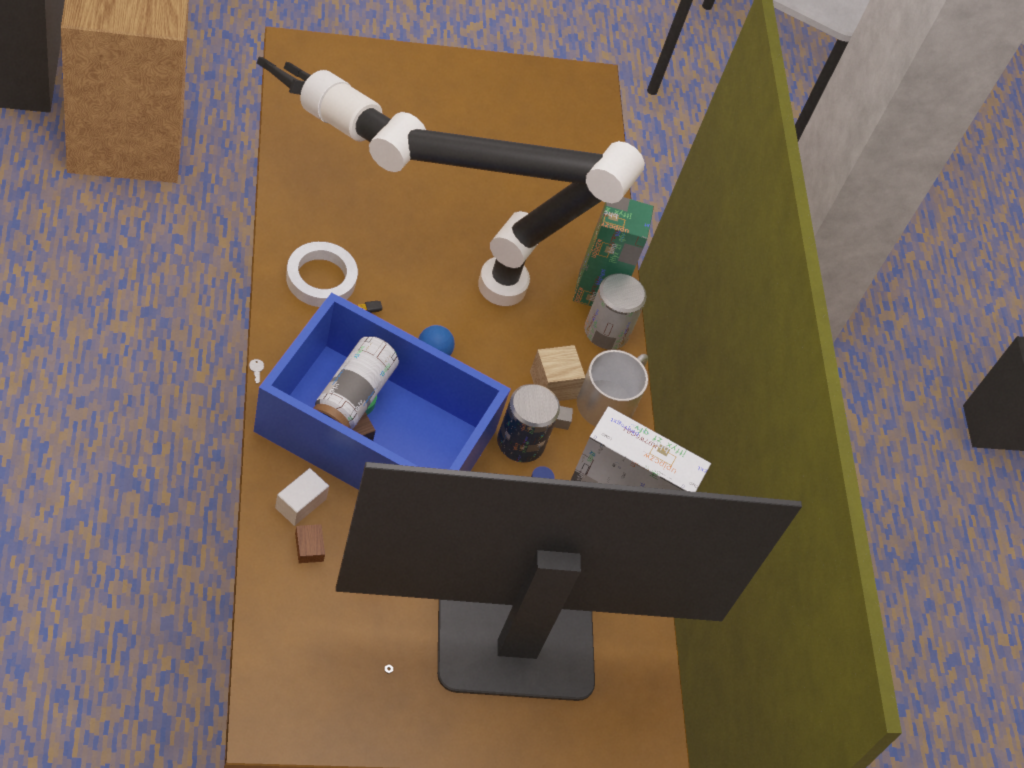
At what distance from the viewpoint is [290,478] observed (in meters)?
2.396

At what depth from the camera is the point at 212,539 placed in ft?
11.008

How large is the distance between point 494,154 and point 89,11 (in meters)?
1.440

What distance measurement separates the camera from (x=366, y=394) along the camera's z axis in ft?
7.789

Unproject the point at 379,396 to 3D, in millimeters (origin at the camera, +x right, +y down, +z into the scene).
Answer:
(-199, 19, 2498)

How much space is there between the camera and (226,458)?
3.462m

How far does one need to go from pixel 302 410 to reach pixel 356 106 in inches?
18.02

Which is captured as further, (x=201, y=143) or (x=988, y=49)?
(x=201, y=143)

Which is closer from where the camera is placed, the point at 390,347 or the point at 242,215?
the point at 390,347

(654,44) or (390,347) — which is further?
(654,44)

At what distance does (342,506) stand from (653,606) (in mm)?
476

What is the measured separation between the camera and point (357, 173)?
2.728 m

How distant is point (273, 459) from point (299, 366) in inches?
5.57

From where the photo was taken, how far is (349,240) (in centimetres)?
265.0

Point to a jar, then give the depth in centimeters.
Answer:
[357, 381], 236.9 centimeters

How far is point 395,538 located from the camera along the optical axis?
2063mm

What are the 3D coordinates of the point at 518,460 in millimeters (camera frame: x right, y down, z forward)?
(10, 114, 2477)

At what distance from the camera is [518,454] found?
246.4 centimetres
